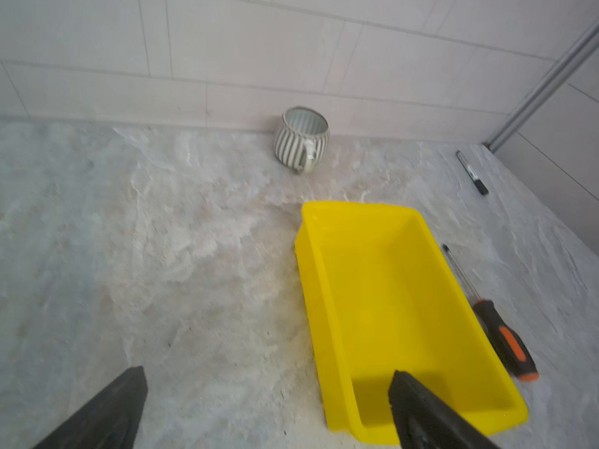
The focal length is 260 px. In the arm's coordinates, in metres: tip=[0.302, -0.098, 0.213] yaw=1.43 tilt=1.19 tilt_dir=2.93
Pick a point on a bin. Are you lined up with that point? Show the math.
Bin: at (315, 289)
Where the gripper would land if lowered vertically: (234, 425)
Gap right in the image ≈ 0.073 m
Gap up in the image ≈ 0.109 m
Image right, in the arm's axes = (cos(yaw), sin(yaw)) = (cos(1.43), sin(1.43)) = (0.140, 0.990)
Image up, in the arm's axes = (-sin(yaw), cos(yaw)) = (-0.990, 0.140)
Move = gap right × image right + gap up × image up = 0.073 × (0.140, 0.990) + 0.109 × (-0.990, 0.140) = (-0.098, 0.088) m
New position = tip + move = (0.302, -0.098) + (-0.098, 0.088) = (0.204, -0.010) m
Distance to move = √((-0.098)² + 0.088²) = 0.132 m
Lined up (within 0.02 m)? 0.132 ≥ 0.02, so no
